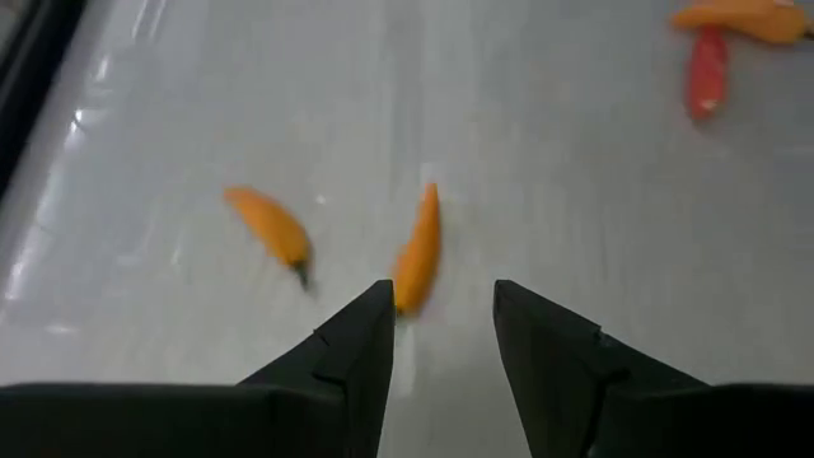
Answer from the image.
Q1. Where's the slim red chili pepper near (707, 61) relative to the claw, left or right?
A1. right

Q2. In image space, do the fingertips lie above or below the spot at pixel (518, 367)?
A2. above

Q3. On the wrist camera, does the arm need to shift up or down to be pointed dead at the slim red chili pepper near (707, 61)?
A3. up

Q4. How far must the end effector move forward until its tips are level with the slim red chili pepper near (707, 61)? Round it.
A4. 0.11 m

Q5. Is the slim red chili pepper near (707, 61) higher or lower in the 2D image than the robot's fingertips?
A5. higher

